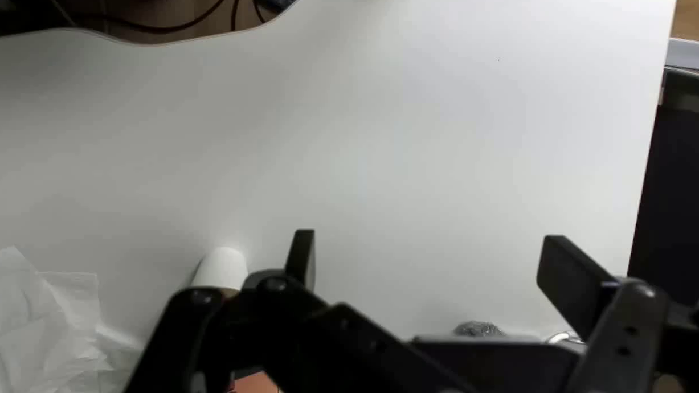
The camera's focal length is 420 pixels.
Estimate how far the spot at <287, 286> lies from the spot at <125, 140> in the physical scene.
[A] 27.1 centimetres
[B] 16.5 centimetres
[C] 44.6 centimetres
[C]

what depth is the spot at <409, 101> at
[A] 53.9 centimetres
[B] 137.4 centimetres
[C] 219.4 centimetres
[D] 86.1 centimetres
[A]

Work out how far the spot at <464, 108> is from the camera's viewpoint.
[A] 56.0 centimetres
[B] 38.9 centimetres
[A]

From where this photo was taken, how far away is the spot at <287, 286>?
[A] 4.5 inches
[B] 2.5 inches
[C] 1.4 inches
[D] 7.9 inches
[A]

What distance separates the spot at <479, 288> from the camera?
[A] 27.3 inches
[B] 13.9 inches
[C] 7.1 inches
[A]

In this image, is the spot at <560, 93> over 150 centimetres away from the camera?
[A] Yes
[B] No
[B]

